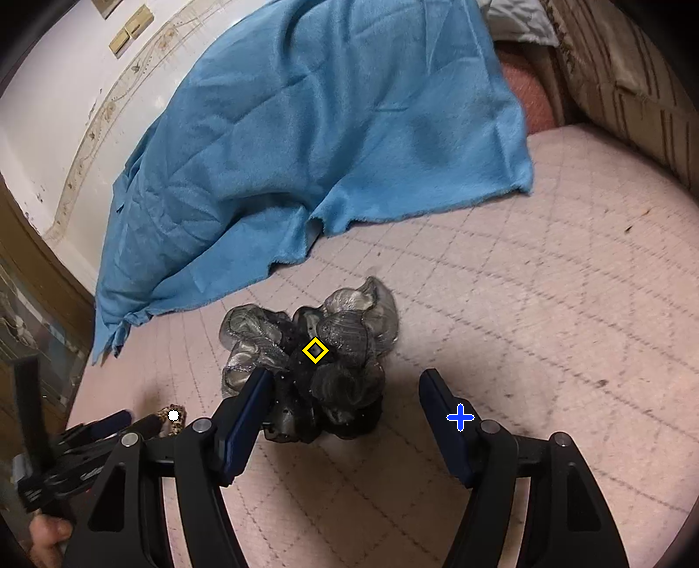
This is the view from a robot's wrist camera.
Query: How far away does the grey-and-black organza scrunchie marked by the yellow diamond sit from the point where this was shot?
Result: 12.2 cm
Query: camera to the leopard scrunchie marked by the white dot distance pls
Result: 19.8 cm
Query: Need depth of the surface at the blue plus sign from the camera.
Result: 7.6 cm
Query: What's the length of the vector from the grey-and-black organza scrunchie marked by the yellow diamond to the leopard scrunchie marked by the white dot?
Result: 18.7 cm
